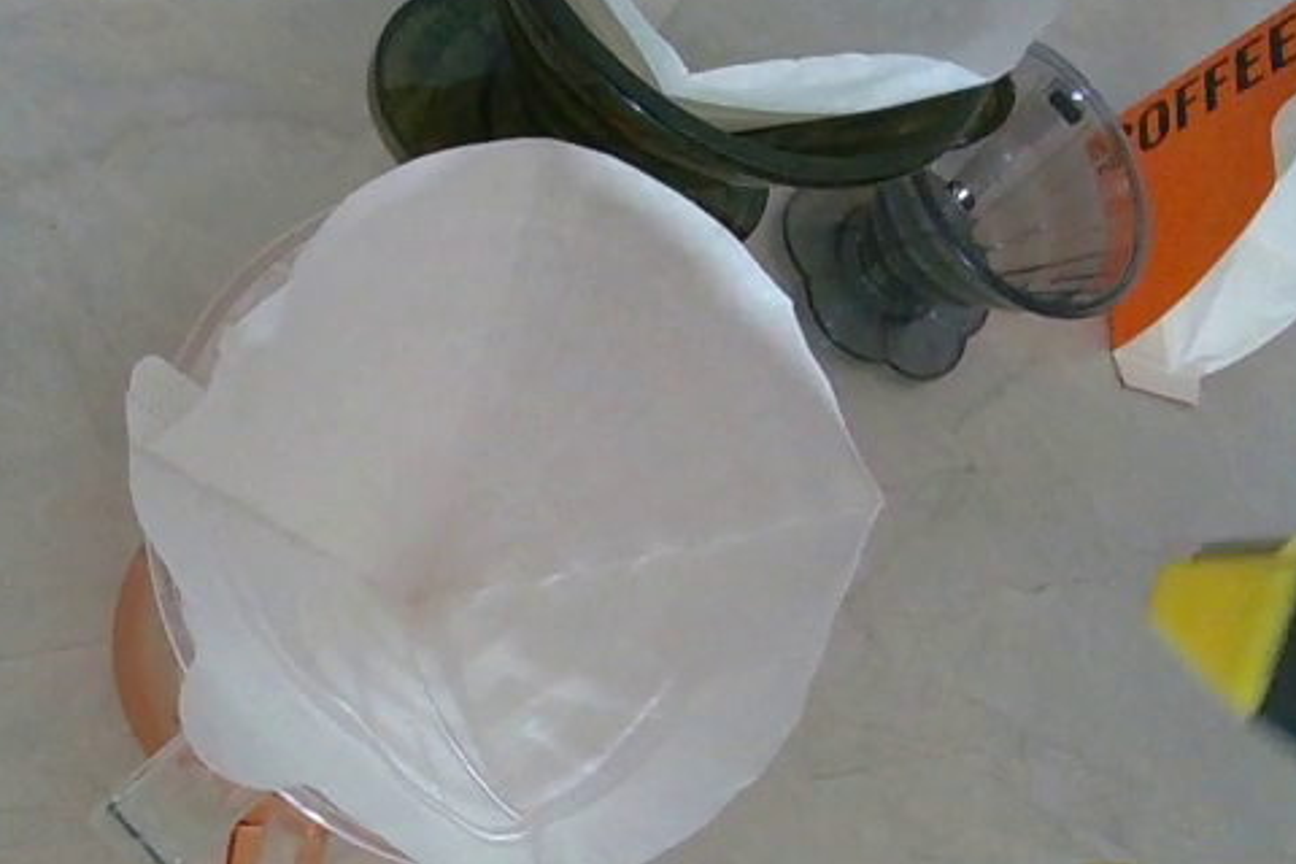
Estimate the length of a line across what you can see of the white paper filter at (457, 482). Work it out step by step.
Real size ≈ 9.7 cm
Endpoints: (291, 275), (719, 808)
Size in the image = √((719 − 291)² + (808 − 275)²) = 684 px
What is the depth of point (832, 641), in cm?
37.4
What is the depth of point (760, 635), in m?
0.16
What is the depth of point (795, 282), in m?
0.40
